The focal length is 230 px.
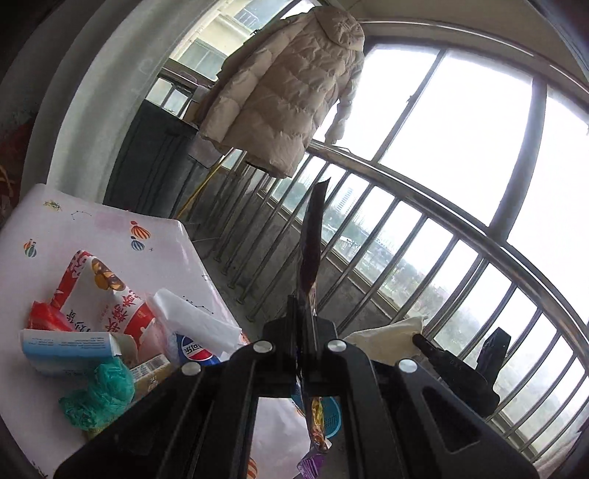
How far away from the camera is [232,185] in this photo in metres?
1.756

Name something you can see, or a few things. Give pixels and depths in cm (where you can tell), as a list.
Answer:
- red-and-white snack wrapper (110, 302): 23.3 cm
- blue label (193, 348): 28.1 cm
- pink-and-white tabletop (110, 228): 45.1 cm
- crumpled green bag (99, 398)
- light blue carton (66, 348)
- white tissue (195, 321): 30.0 cm

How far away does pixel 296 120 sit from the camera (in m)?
0.841

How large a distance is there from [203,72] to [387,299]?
1.914 m

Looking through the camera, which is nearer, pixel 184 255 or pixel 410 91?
pixel 184 255

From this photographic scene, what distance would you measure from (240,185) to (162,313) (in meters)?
1.567

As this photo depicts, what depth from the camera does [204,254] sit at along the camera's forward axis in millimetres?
1418

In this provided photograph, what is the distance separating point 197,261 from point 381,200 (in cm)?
80.0

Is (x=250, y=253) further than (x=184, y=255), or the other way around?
(x=250, y=253)

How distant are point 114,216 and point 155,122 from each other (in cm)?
53.3

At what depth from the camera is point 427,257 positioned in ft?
2.709

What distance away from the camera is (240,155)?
5.722ft

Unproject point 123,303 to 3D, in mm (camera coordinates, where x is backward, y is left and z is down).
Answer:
(-242, 236, 75)

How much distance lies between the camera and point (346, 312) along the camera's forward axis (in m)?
1.024

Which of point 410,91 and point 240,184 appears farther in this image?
point 240,184

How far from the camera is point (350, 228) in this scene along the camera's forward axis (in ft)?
3.439

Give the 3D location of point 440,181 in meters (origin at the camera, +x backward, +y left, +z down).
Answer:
(-0.979, -0.768, -0.355)

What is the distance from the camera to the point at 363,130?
4.244 feet
